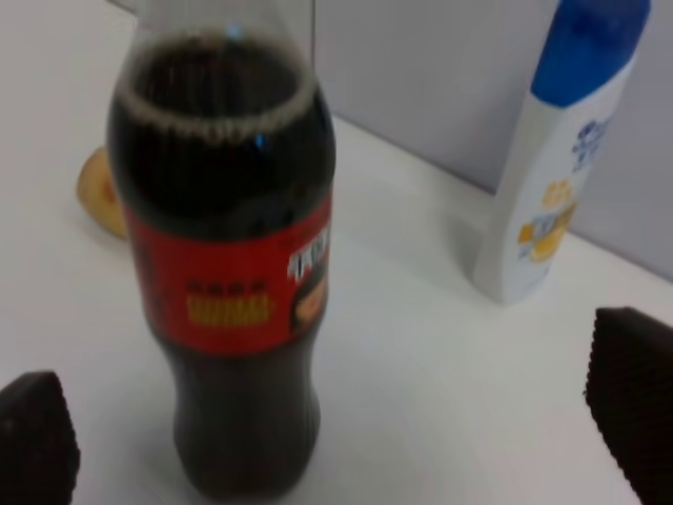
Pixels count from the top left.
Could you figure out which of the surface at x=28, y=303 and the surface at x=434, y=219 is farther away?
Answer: the surface at x=434, y=219
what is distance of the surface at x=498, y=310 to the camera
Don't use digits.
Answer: thirty-one centimetres
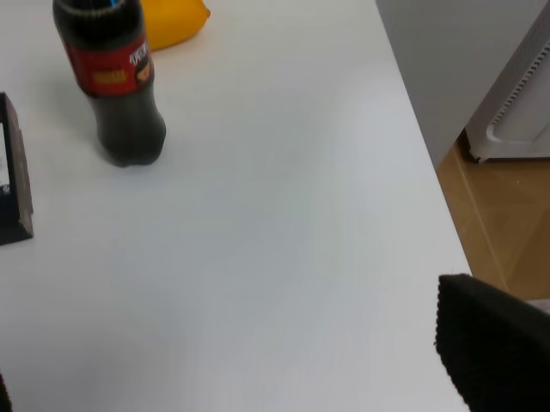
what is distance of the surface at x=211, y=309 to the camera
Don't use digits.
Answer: thirty-nine centimetres
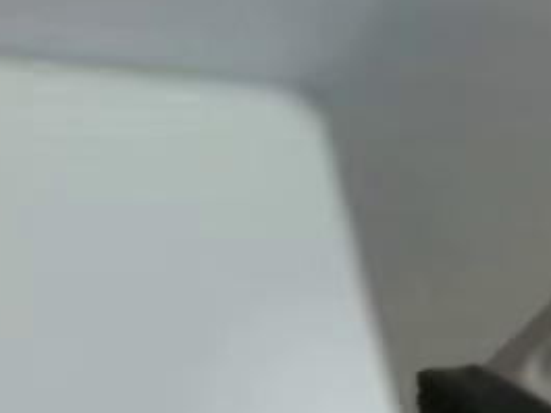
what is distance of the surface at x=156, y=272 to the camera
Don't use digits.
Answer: fifty-one centimetres
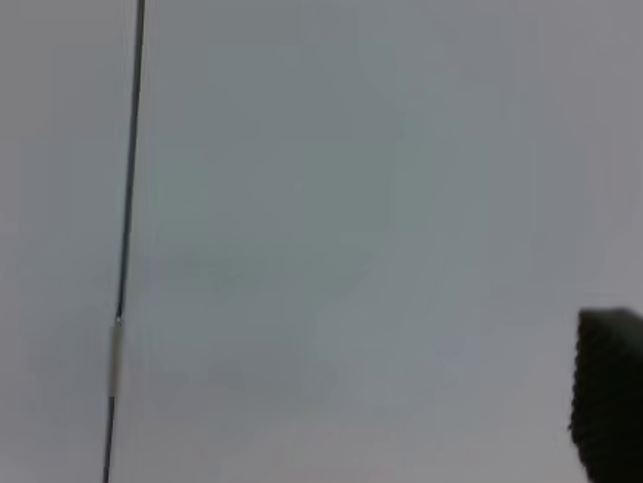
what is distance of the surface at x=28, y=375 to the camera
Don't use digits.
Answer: forty-six centimetres
